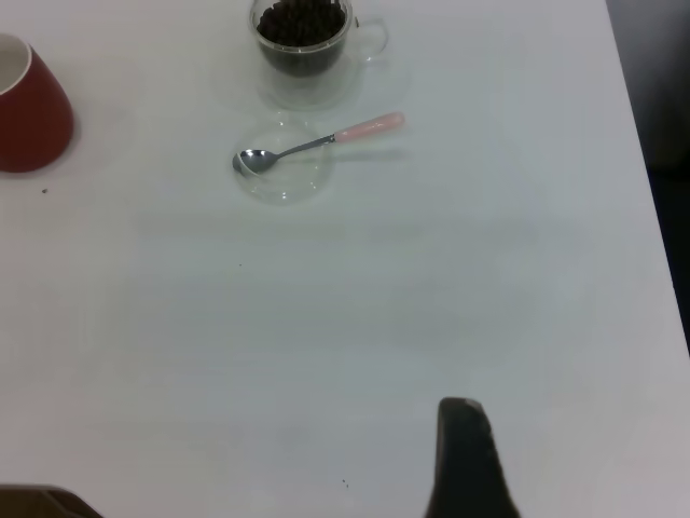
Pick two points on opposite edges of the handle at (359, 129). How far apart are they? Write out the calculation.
True size ≈ 6.5 cm
Edges: (334, 137), (404, 117)
Apparent size = √((404 - 334)² + (137 - 117)²) = 73 px
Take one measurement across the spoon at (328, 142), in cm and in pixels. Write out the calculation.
True size ≈ 15.1 cm
Edges: (233, 167), (402, 124)
Apparent size = √((402 - 233)² + (167 - 124)²) = 174 px
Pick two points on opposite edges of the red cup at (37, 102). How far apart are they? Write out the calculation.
True size ≈ 9.6 cm
Edges: (37, 54), (37, 168)
Apparent size = 168 - 54 = 114 px
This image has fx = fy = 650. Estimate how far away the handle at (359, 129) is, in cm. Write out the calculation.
Depth = focal length · true size / apparent size = 650 · 6.5 / 73 = 57.9 cm
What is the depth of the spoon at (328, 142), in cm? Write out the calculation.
Depth = focal length · true size / apparent size = 650 · 15.1 / 174 = 56.4 cm
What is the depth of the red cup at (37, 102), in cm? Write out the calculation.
Depth = focal length · true size / apparent size = 650 · 9.6 / 114 = 54.7 cm
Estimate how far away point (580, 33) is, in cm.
62.1
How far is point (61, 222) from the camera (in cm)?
53.3
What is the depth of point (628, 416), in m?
0.455
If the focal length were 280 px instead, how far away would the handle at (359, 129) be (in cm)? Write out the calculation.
Depth = focal length · true size / apparent size = 280 · 6.5 / 73 = 24.9 cm
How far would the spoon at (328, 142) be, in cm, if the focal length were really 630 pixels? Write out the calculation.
Depth = focal length · true size / apparent size = 630 · 15.1 / 174 = 54.7 cm
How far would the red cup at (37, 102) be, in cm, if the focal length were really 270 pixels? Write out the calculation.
Depth = focal length · true size / apparent size = 270 · 9.6 / 114 = 22.7 cm
